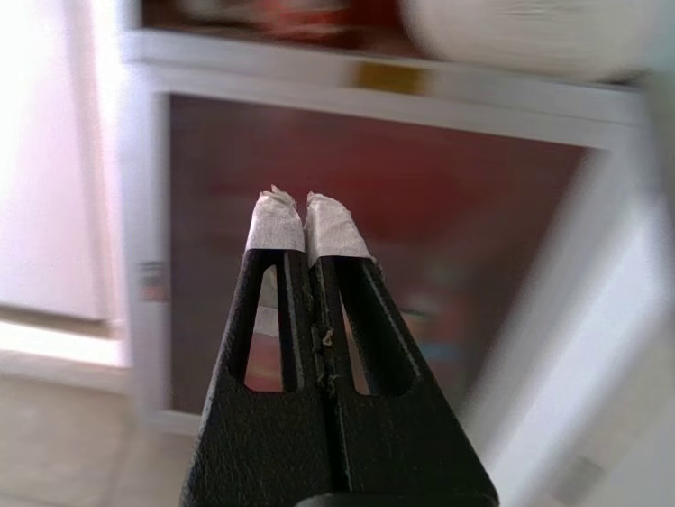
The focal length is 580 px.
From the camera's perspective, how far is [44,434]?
1.258 m

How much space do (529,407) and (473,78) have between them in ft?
1.842

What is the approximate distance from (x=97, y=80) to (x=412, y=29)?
50.9 cm

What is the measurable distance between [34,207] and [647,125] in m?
1.022

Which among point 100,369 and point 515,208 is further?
point 100,369

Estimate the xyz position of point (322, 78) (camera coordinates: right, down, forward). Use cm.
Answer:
(-2.2, -21.1, 70.0)

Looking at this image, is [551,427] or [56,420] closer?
[551,427]

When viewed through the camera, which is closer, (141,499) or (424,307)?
(424,307)

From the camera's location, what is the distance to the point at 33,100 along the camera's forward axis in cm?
94.4

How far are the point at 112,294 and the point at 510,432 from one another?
831 millimetres

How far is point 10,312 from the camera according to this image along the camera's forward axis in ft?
4.173

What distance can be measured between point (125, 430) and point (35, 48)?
33.63 inches

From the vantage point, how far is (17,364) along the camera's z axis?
4.385 ft

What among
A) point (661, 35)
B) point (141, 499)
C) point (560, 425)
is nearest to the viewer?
point (661, 35)

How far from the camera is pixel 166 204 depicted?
820 millimetres

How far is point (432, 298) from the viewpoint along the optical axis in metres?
0.923

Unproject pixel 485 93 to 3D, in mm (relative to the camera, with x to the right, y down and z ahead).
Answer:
(169, -190, 716)

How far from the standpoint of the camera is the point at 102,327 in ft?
4.232

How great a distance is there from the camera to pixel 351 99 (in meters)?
0.718

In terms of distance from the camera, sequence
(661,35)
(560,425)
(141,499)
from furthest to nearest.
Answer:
1. (141,499)
2. (560,425)
3. (661,35)

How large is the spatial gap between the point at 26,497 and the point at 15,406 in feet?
0.766

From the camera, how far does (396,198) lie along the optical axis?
0.810m

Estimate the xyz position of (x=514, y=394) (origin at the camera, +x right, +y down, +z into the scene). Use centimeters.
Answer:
(28.4, 23.1, 102.8)
